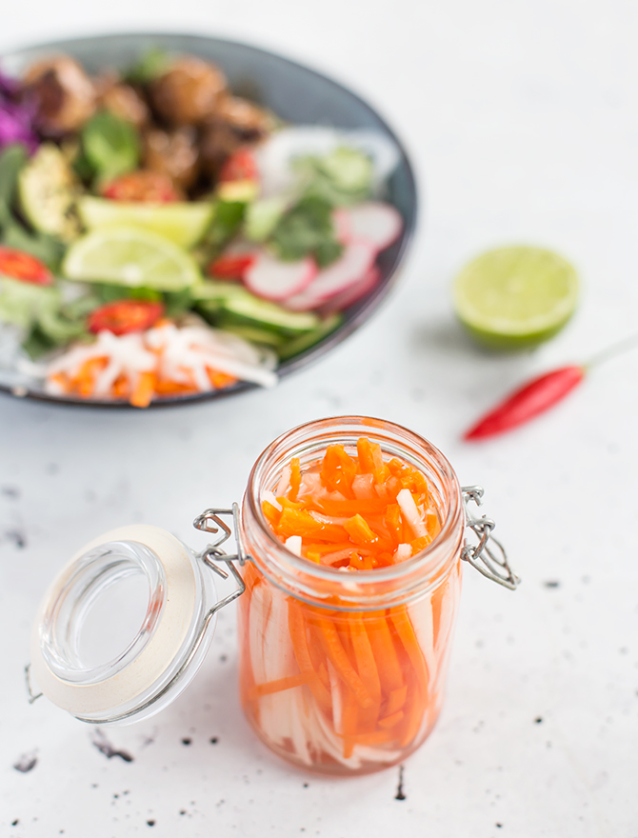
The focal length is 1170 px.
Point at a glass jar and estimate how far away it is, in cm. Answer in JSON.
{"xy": [290, 618], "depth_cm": 36.1}
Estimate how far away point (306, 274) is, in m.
0.573
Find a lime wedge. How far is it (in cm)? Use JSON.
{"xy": [130, 260], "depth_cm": 59.7}
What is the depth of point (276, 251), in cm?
58.9
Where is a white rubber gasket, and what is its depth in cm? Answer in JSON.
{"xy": [151, 649], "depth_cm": 35.7}
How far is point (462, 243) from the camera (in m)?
0.653
